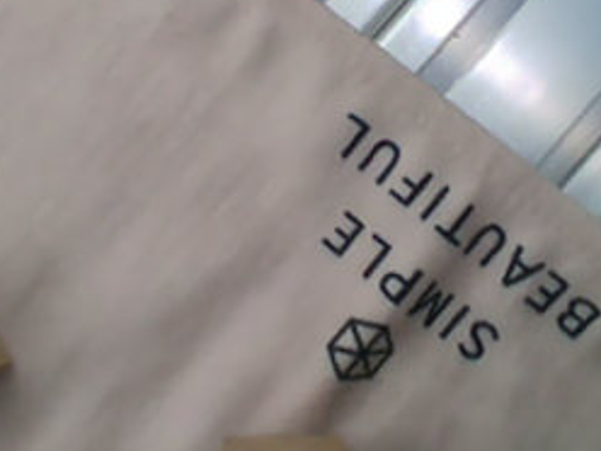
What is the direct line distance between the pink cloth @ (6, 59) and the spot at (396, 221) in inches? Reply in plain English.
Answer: I'd say 4.3 inches.
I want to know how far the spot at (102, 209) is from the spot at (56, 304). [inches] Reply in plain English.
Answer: Approximately 1.1 inches.
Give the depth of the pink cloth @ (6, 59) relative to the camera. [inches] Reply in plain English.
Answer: The depth is 11.1 inches.
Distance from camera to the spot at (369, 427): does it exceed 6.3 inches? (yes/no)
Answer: Yes.
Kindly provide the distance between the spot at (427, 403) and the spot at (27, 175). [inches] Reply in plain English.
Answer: They're about 4.7 inches apart.
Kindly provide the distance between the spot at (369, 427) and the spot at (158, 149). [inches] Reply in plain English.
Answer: Somewhere around 3.6 inches.
